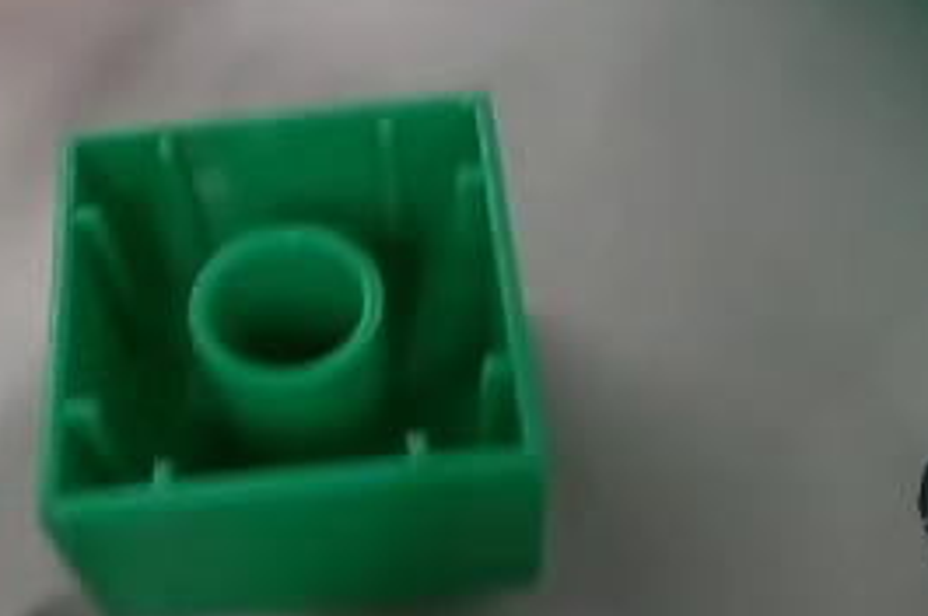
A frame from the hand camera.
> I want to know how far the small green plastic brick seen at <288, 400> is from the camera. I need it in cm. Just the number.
9.8
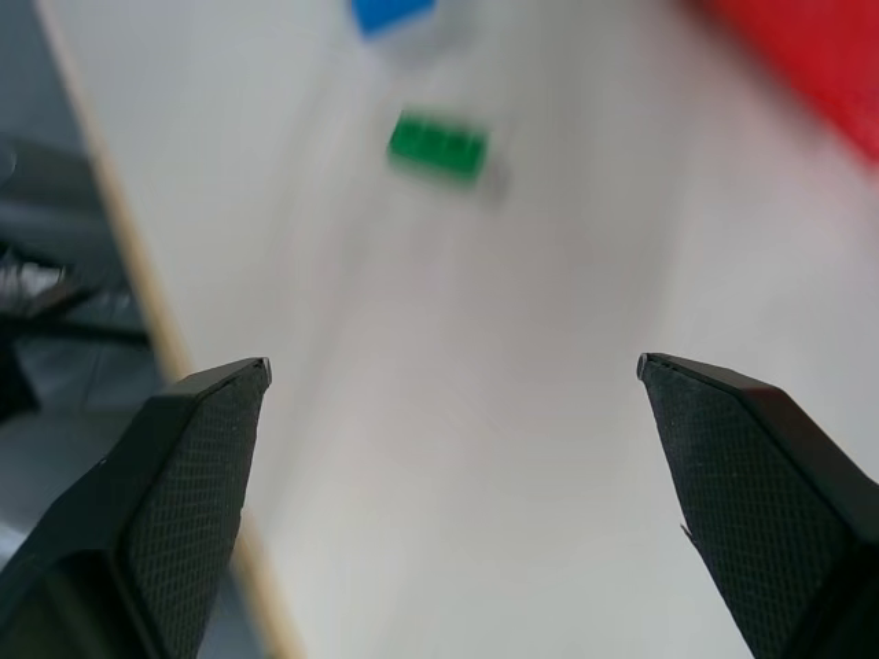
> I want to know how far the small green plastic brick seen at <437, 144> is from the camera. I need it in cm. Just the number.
19.3
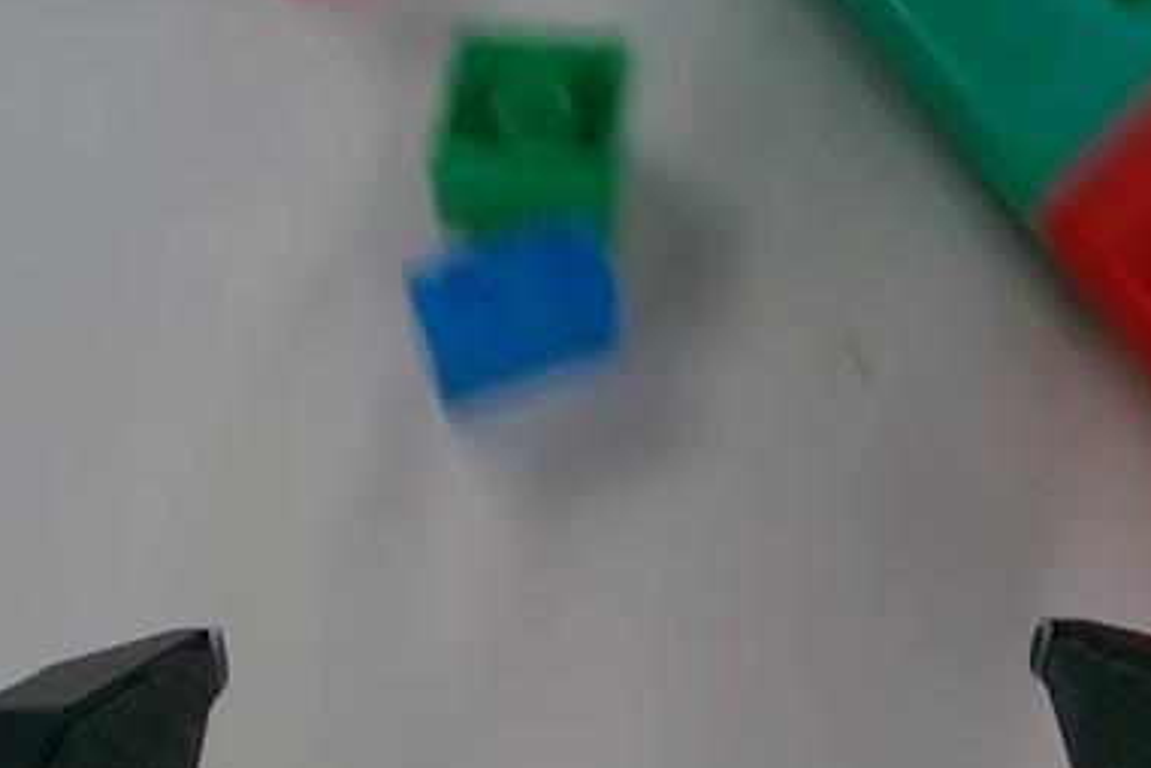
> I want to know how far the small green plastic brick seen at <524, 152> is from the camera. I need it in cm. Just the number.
20.5
